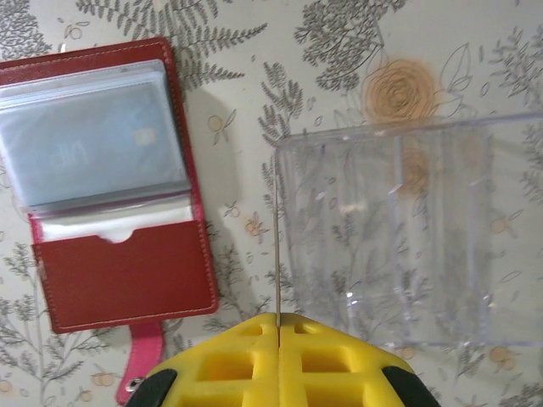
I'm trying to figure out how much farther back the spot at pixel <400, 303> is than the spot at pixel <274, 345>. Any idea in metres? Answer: 0.138 meters
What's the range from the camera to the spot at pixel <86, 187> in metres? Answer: 0.183 meters
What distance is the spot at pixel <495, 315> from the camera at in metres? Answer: 0.211 meters
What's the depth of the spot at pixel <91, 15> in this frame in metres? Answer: 0.175 meters
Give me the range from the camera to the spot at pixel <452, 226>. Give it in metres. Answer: 0.199 meters
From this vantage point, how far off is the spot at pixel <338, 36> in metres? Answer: 0.177 meters
